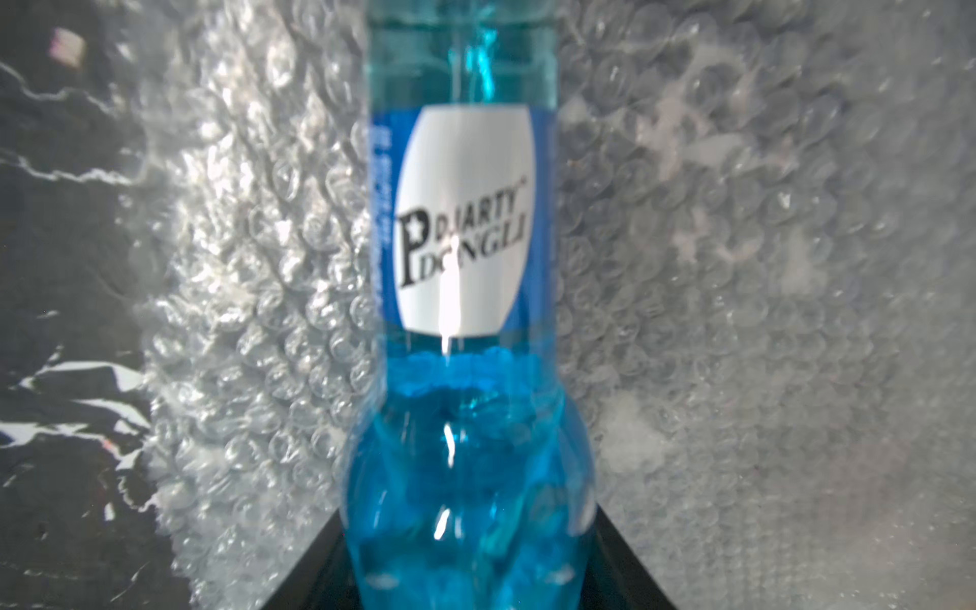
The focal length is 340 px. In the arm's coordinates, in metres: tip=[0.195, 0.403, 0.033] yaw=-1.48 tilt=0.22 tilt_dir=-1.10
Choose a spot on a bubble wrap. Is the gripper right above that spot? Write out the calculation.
Bubble wrap: at (767, 130)
Where the gripper would land: (464, 448)
Gap right in the picture ≈ 0.081 m
Gap up in the picture ≈ 0.090 m
Picture right, in the arm's axes = (cos(yaw), sin(yaw)) = (cos(-1.48), sin(-1.48)) = (0.091, -0.996)
Picture up, in the arm's axes = (-sin(yaw), cos(yaw)) = (0.996, 0.091)
Move = gap right × picture right + gap up × picture up = 0.081 × (0.091, -0.996) + 0.090 × (0.996, 0.091) = (0.097, -0.072) m
New position = tip + move = (0.195, 0.403) + (0.097, -0.072) = (0.292, 0.331) m
Length of the move = √(0.097² + (-0.072)²) = 0.121 m
Lined up (within 0.02 m)? 0.121 ≥ 0.02, so no
